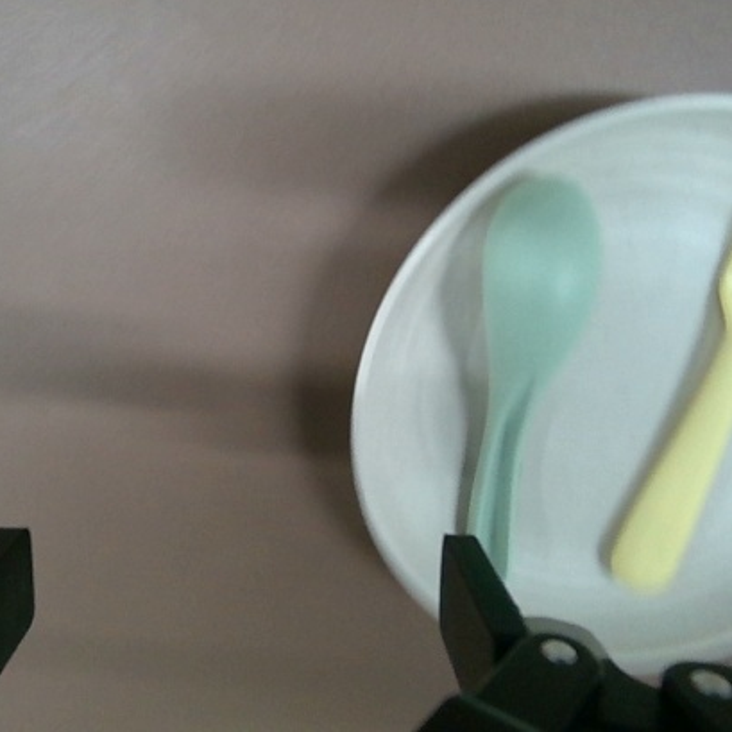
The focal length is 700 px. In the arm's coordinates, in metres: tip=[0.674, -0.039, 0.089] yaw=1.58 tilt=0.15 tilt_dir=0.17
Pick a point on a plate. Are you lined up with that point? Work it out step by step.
Plate: at (405, 410)
Going straight down, the gripper lands at: (246, 424)
Gap right in the picture ≈ 0.057 m
Gap up in the picture ≈ 0.005 m
Picture right, in the arm's axes = (cos(yaw), sin(yaw)) = (cos(1.58), sin(1.58)) = (-0.009, 1.000)
Picture up, in the arm's axes = (-sin(yaw), cos(yaw)) = (-1.000, -0.009)
Move = gap right × picture right + gap up × picture up = 0.057 × (-0.009, 1.000) + 0.005 × (-1.000, -0.009) = (-0.006, 0.057) m
New position = tip + move = (0.674, -0.039) + (-0.006, 0.057) = (0.668, 0.018) m
Distance to move = √((-0.006)² + 0.057²) = 0.057 m
Lined up (within 0.02 m)? 0.057 ≥ 0.02, so no
